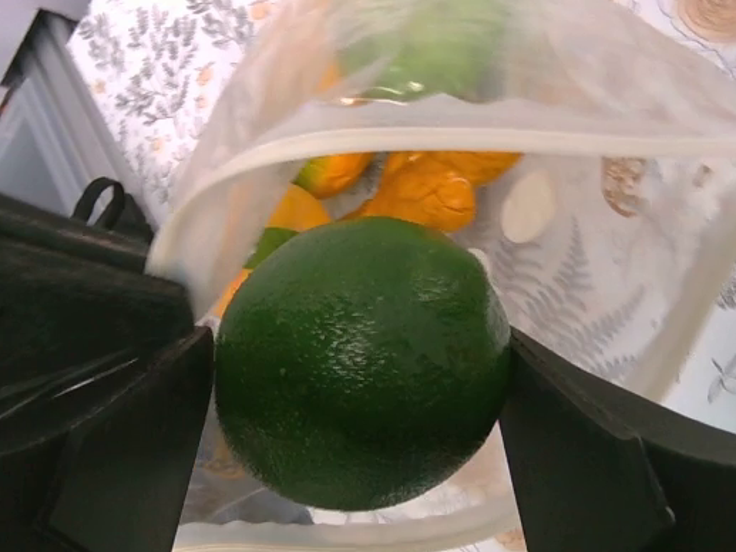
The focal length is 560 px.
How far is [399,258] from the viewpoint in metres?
0.11

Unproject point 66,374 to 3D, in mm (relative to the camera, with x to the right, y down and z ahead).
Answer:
(-60, 20, 110)

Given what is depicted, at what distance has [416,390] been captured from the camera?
0.351 feet

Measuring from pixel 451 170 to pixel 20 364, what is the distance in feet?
0.60

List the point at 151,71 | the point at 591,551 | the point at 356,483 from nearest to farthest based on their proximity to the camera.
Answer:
1. the point at 591,551
2. the point at 356,483
3. the point at 151,71

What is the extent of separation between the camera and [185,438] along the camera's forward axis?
125 millimetres

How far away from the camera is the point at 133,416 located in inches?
3.79

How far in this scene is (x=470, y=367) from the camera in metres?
0.11

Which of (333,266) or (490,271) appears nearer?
(333,266)

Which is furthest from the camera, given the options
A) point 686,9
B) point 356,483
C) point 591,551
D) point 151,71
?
point 151,71

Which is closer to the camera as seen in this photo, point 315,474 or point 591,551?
point 591,551

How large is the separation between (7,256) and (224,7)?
345mm

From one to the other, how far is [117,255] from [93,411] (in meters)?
0.04

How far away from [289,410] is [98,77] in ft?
1.50

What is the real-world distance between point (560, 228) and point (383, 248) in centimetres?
17.3

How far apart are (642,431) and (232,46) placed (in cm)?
37.4

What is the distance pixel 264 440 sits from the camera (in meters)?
0.11

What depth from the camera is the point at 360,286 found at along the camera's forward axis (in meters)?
0.11

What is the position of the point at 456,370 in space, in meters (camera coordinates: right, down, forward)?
(0.017, 0.018, 0.110)

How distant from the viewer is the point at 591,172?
257 millimetres

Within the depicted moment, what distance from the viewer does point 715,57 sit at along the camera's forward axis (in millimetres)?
231

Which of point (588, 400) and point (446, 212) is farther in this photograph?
point (446, 212)

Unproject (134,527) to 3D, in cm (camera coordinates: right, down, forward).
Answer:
(-4.1, 4.4, 9.7)
